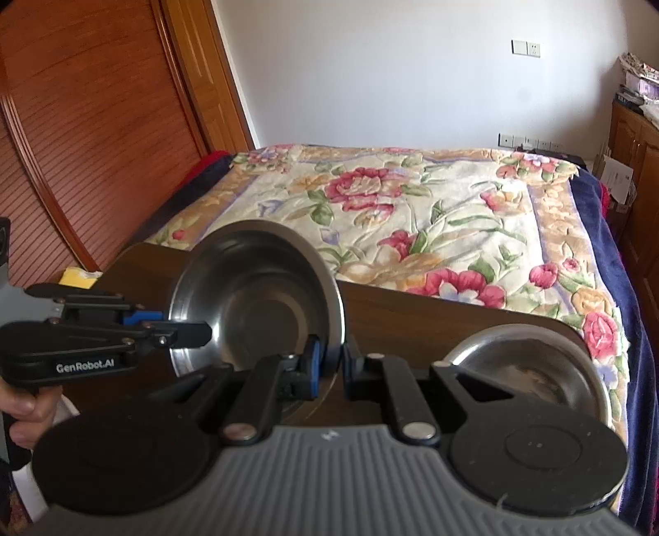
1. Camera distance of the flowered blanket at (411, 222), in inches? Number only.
31.3
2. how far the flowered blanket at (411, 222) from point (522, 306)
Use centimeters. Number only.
37.9
